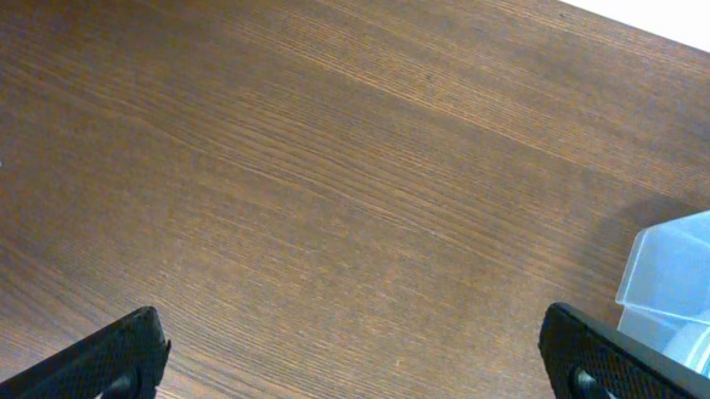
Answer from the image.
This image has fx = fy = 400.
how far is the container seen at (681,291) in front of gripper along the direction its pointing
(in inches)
Approximately 6.6 inches.
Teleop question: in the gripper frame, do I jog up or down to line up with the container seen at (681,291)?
Down.
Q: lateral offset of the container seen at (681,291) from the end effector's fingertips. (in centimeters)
25.3 centimeters right.
